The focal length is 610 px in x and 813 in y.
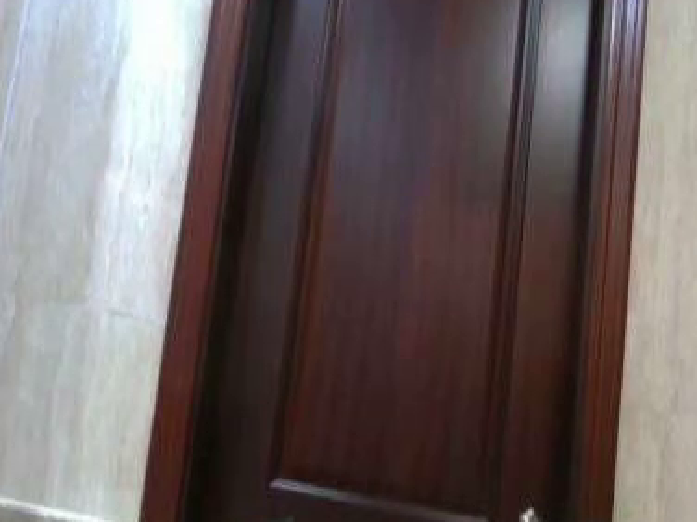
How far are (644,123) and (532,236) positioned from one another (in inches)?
10.13

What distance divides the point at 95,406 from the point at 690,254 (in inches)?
43.74

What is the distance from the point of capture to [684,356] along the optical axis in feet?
3.285

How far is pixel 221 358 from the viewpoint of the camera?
120.5 centimetres

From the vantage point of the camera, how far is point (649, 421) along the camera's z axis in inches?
38.95

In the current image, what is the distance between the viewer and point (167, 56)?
49.85 inches

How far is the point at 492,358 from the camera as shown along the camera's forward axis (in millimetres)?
1162

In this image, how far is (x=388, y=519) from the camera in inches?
44.41

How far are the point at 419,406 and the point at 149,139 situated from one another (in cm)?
65.9

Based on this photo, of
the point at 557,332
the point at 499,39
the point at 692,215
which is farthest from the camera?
the point at 499,39

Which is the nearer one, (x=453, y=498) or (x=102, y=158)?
(x=453, y=498)

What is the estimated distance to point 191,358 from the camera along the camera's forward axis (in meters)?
1.121

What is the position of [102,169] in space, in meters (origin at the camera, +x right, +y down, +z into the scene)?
(-0.473, -0.130, 1.242)

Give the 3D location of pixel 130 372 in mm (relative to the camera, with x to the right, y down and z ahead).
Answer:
(-401, 159, 1156)

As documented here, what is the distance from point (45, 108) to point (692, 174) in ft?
4.103

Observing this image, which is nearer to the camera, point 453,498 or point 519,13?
point 453,498

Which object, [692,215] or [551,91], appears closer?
[692,215]

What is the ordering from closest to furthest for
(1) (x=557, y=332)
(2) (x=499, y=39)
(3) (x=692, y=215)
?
(3) (x=692, y=215) < (1) (x=557, y=332) < (2) (x=499, y=39)

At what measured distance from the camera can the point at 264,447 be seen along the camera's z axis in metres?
1.191

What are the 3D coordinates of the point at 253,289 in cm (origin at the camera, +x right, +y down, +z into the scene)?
(-18.9, 4.6, 125.0)

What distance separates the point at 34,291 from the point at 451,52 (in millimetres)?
902

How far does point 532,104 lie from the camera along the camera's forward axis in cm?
124.1

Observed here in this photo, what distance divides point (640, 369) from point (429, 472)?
41.7 cm
